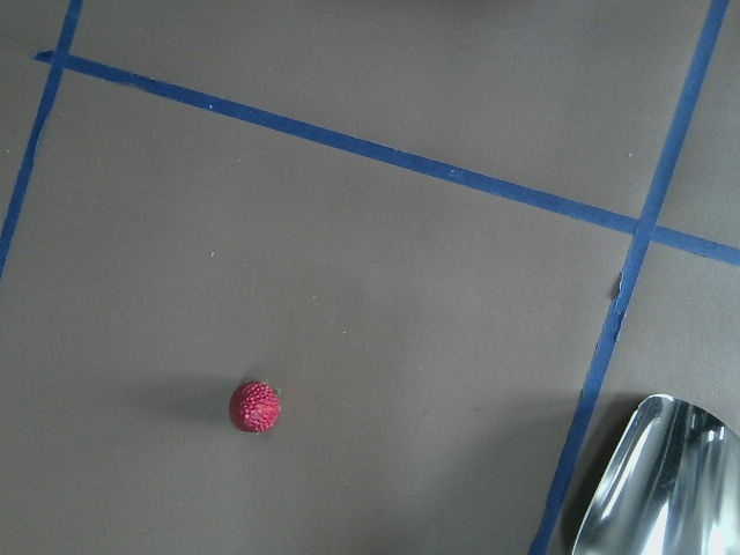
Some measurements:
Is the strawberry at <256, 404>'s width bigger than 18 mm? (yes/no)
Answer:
yes
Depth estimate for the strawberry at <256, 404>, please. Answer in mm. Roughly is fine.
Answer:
324 mm
